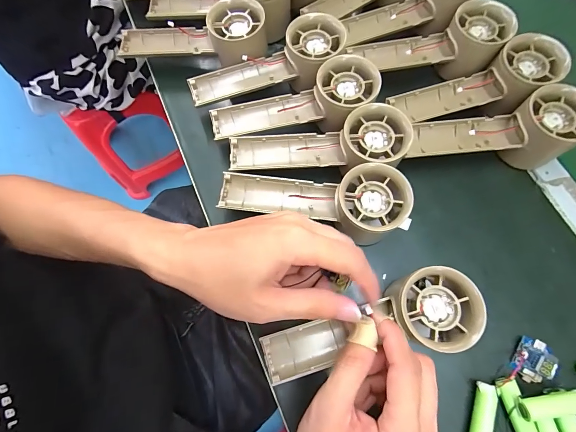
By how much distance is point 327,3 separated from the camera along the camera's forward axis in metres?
0.34

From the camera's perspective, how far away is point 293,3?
34.5 cm

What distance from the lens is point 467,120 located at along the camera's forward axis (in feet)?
0.94

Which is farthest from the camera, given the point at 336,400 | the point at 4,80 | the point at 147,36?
the point at 4,80

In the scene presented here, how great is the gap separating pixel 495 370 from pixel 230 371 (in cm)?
30.4

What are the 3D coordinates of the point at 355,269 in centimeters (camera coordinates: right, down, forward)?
(4.1, 3.3, 18.8)

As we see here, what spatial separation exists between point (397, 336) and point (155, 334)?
29.5 centimetres

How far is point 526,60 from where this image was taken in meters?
0.29

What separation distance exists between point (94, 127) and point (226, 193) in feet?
2.46

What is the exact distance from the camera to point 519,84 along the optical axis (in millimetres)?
280

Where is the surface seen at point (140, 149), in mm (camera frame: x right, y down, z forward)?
(-655, -293, 1361)

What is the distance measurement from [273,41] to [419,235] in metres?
0.27

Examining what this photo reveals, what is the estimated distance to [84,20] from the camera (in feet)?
1.83

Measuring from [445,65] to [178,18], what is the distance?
0.954 ft

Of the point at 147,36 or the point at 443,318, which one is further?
the point at 147,36

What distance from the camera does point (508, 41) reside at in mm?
283

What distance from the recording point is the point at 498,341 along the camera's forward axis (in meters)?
0.26

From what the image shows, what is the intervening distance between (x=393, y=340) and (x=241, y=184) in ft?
0.57

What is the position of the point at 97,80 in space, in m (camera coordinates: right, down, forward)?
(-0.396, -0.281, 0.635)

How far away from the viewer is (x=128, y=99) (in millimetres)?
709

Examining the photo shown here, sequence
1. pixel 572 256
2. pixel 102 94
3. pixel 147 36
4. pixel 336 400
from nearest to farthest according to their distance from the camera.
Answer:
pixel 336 400, pixel 572 256, pixel 147 36, pixel 102 94

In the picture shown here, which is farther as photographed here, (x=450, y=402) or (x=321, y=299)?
(x=450, y=402)

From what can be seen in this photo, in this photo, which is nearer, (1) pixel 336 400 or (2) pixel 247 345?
(1) pixel 336 400
